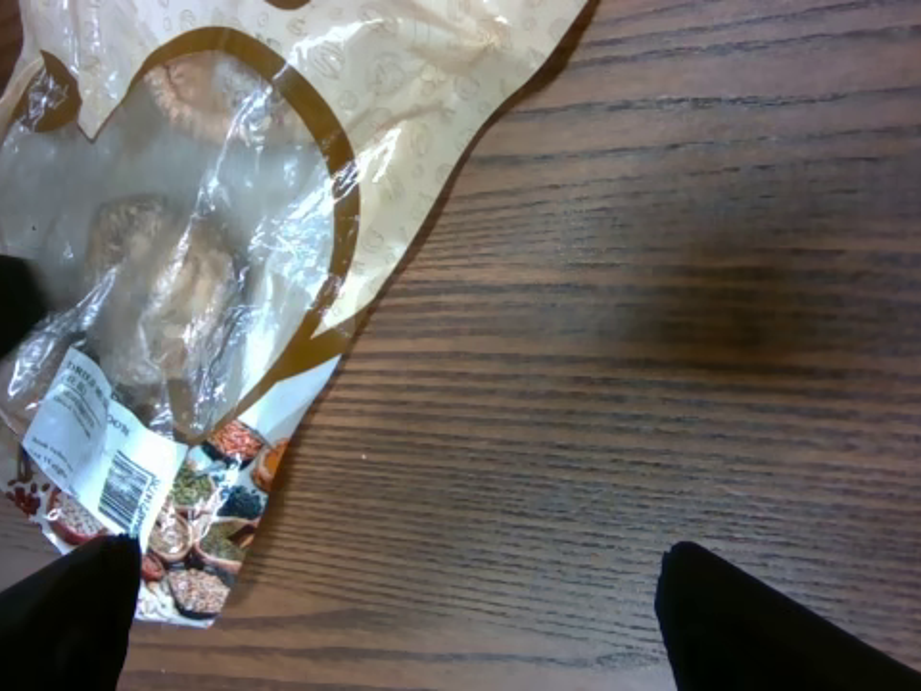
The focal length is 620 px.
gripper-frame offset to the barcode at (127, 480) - 7 centimeters left / 3 centimeters down / 6 centimeters forward
